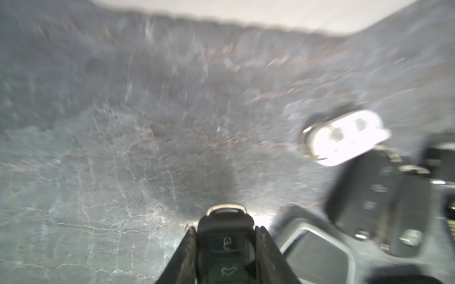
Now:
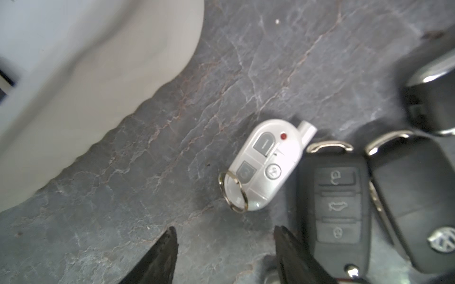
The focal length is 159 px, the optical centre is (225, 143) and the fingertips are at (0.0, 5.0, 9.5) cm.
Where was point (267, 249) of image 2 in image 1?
[301, 201]
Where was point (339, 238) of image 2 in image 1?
[366, 210]
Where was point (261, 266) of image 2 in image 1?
[289, 212]
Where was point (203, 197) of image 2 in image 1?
[283, 135]
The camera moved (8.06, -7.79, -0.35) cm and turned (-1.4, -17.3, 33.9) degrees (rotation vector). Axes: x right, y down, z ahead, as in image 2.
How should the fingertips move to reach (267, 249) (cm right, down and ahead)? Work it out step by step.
In image 1: (301, 201)
Lens distortion: small
With the camera's turn undone = (301, 201) rotated by (1.4, 17.3, -33.9) degrees = (395, 130)
Parallax in x = 395 - 267 = 128 px
Pixels from centre = 395 - 225 = 170 px
Depth = (focal length * move right - pixels from centre * move ahead) / parallax = (159 * 8.06 - 170 * (-0.35)) / 128 = (1281.54 - (-59.5)) / 128 = 1341.04 / 128 = 10.5 cm
Right of the camera ≈ 2.8 cm
Down from the camera ≈ 6.6 cm
From the fingertips = (right, down, depth) - fingertips = (2.8, 6.6, 10.5) - (0.0, 5.0, 9.5) = (2.8, 1.6, 1.0) cm
Between the fingers? no
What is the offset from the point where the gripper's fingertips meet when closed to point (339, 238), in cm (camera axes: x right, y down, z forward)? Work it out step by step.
In image 1: (366, 210)
Lens distortion: small
With the camera's turn undone = (366, 210) rotated by (1.4, 17.3, -33.9) degrees = (509, 86)
Parallax in x = 509 - 339 = 170 px
Pixels from centre = 509 - 225 = 284 px
Depth = (focal length * move right - pixels from centre * move ahead) / parallax = (159 * 8.06 - 284 * (-0.35)) / 170 = (1281.54 - (-99.4)) / 170 = 1380.94 / 170 = 8.1 cm
Right of the camera ≈ 5.9 cm
Down from the camera ≈ 4.6 cm
From the fingertips = (right, down, depth) - fingertips = (5.9, 4.6, 8.1) - (0.0, 5.0, 9.5) = (5.9, -0.4, -1.4) cm
Between the fingers? no
